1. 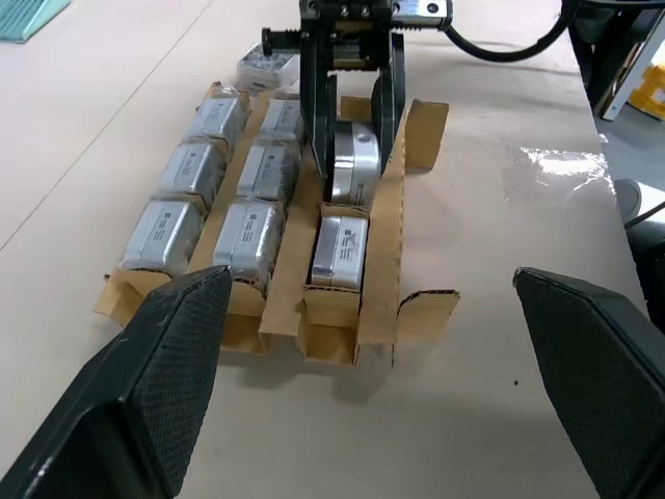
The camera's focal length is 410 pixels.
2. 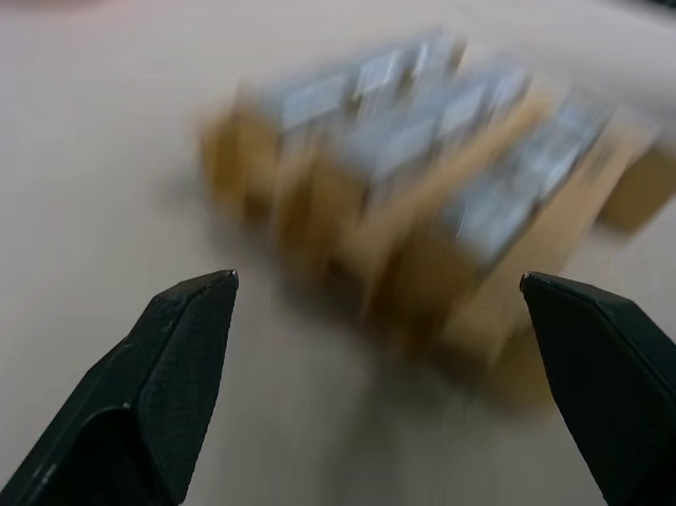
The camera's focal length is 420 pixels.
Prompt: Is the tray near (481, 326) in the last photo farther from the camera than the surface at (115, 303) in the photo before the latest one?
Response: No

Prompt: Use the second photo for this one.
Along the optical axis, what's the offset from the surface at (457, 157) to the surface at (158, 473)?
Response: -133 mm

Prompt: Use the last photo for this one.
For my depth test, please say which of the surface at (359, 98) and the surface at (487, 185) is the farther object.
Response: The surface at (359, 98)

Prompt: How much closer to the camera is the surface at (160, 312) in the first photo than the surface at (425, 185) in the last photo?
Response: 104 mm

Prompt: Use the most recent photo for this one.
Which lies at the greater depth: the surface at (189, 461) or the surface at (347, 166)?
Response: The surface at (347, 166)

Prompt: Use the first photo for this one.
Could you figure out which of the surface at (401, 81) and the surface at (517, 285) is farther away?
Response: The surface at (401, 81)

